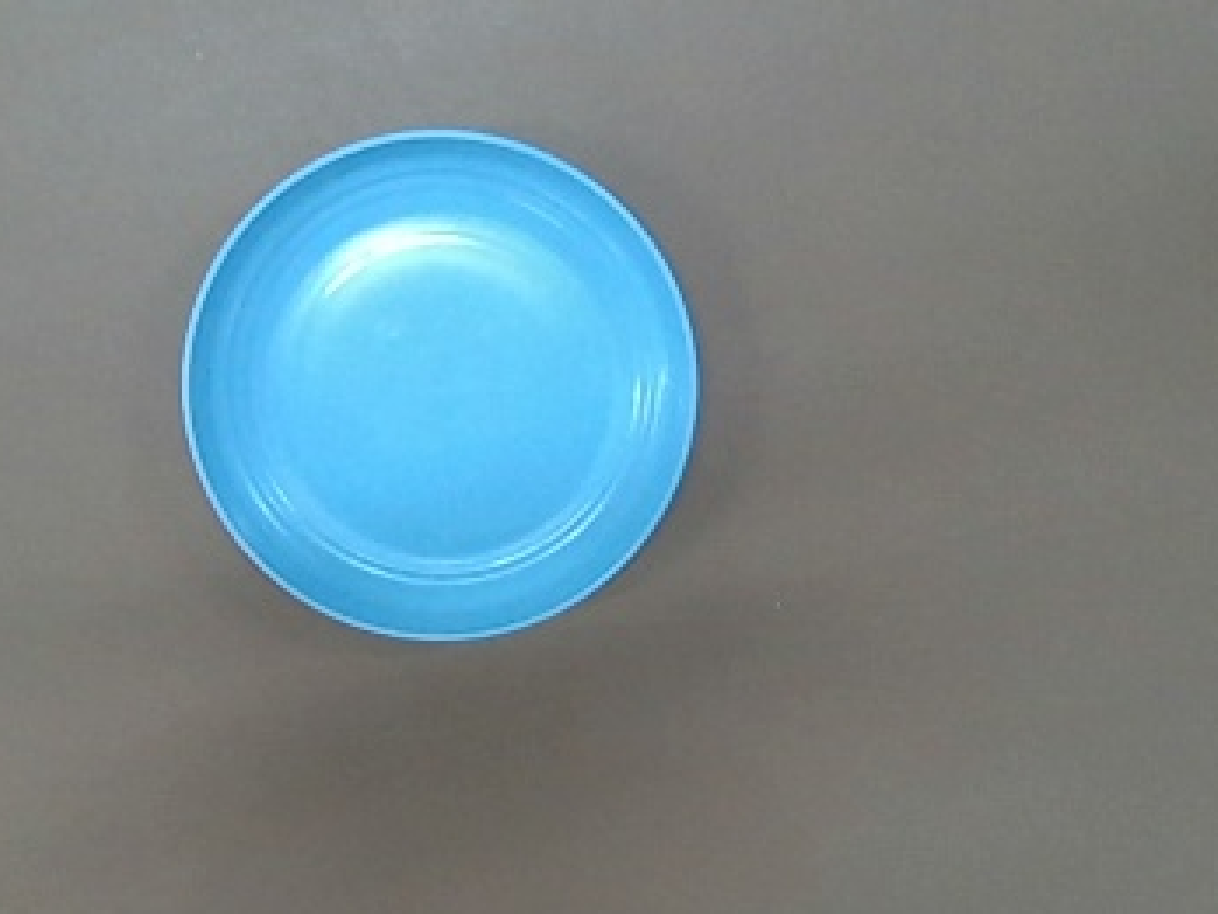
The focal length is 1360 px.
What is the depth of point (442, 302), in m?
0.530
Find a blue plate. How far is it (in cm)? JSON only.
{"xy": [439, 337], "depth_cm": 53.3}
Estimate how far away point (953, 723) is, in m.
0.576
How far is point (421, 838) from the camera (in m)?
0.581
